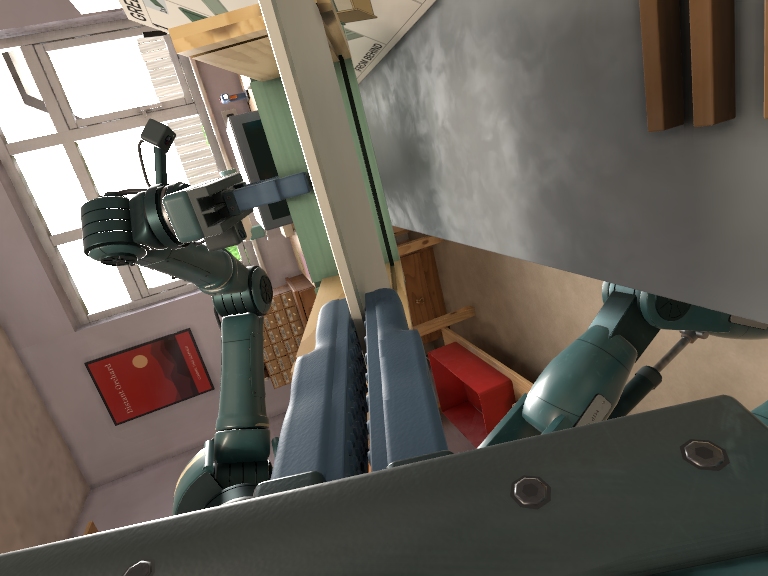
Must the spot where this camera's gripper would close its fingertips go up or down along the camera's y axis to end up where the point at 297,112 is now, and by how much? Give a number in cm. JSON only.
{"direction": "up", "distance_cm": 5.4}

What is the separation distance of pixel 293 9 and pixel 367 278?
0.09 metres

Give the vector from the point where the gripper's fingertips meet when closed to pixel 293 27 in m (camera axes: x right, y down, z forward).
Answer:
(-0.019, -0.084, -0.022)

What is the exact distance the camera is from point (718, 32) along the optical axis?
19.5 centimetres

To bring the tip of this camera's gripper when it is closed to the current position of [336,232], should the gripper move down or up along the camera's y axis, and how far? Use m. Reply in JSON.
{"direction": "up", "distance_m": 0.026}

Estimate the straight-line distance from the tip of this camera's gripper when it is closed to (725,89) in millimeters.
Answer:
191

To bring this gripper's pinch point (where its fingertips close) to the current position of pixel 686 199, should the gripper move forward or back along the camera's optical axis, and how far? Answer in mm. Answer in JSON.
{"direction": "forward", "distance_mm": 92}

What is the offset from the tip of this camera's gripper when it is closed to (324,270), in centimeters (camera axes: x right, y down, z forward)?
(-5.9, -3.0, 35.3)

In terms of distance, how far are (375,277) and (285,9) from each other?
0.372ft

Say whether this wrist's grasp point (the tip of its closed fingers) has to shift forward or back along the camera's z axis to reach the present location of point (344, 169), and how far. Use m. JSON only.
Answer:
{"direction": "forward", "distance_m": 0.031}

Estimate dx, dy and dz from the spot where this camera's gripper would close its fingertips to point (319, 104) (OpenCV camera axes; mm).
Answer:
(-15, -70, -3)

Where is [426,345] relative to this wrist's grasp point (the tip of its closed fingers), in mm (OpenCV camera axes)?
(313, 404, 3179)

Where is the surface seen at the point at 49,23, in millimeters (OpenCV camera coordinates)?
(-1642, -1298, 2265)

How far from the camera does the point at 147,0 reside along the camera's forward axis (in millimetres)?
530

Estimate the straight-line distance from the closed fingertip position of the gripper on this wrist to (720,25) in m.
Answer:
0.20

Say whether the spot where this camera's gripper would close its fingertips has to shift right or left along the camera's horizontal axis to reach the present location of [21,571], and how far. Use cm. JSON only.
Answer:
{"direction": "left", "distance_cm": 4.4}

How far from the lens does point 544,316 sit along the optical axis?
6.195 feet

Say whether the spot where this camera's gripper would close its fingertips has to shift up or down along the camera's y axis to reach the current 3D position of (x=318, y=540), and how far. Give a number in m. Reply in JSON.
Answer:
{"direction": "down", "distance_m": 0.020}

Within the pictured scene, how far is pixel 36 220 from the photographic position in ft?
8.23

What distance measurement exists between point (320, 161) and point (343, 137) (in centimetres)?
10.1
